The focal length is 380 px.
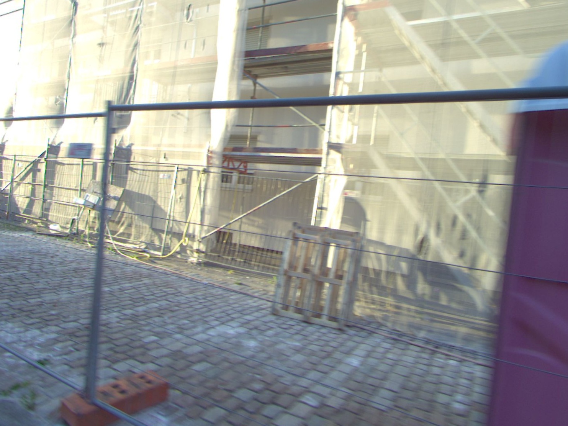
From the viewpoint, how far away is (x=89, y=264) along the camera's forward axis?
713 cm

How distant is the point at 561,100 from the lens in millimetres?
1337

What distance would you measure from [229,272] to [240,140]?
411 centimetres

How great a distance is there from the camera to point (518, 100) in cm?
137

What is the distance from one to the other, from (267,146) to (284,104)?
787cm

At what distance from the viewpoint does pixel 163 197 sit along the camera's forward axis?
433 inches

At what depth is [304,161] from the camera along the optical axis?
25.5 ft

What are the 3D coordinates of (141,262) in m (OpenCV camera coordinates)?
(-3.01, 0.99, 7.79)

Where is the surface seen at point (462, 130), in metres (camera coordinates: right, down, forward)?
(0.62, -0.28, 1.36)

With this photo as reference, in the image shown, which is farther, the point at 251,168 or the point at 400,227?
the point at 251,168

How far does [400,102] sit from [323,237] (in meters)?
4.15

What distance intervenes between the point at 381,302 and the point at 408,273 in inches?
82.2

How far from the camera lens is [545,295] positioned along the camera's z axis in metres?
1.46

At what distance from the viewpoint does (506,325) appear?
4683 mm

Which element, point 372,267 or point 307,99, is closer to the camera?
point 307,99

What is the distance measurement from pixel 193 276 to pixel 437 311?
4360 mm

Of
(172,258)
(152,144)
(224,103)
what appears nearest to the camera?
(224,103)

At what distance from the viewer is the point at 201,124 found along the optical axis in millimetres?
10471

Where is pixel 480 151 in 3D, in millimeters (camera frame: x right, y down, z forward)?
(3627, -1085, 7214)

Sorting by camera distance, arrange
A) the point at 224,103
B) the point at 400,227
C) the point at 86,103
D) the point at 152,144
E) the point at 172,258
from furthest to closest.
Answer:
the point at 86,103, the point at 152,144, the point at 172,258, the point at 400,227, the point at 224,103

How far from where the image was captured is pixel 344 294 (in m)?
6.13

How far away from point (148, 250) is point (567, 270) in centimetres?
880

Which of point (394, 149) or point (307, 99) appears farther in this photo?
point (394, 149)
